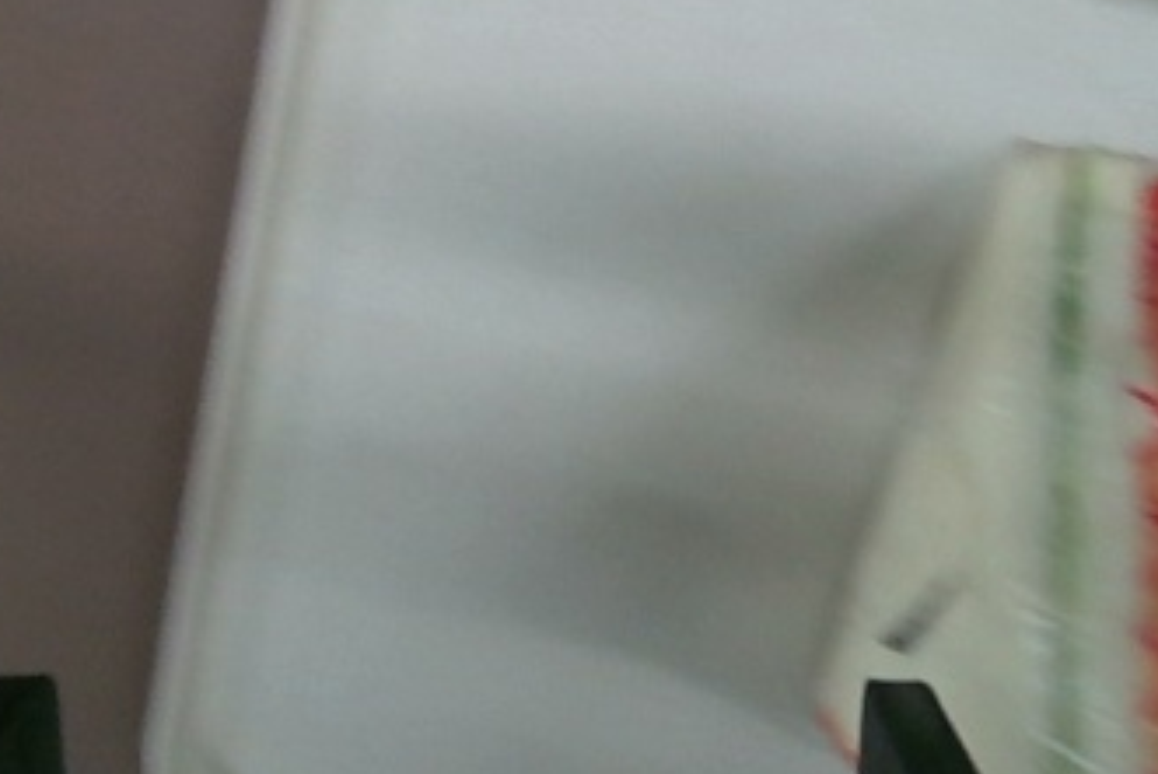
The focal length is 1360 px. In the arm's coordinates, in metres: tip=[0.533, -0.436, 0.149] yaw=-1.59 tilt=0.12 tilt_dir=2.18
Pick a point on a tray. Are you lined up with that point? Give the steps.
Tray: at (627, 124)
Spot straight below the gripper: (579, 343)
Gap right in the picture ≈ 0.011 m
Gap up in the picture ≈ 0.049 m
Picture right, in the arm's axes = (cos(yaw), sin(yaw)) = (cos(-1.59), sin(-1.59)) = (-0.019, -1.000)
Picture up, in the arm's axes = (-sin(yaw), cos(yaw)) = (1.000, -0.019)
Move = gap right × picture right + gap up × picture up = 0.011 × (-0.019, -1.000) + 0.049 × (1.000, -0.019) = (0.049, -0.012) m
New position = tip + move = (0.533, -0.436) + (0.049, -0.012) = (0.582, -0.448) m
Length of the move = √(0.049² + (-0.012)²) = 0.050 m
Lined up (within 0.02 m)? 0.050 ≥ 0.02, so no
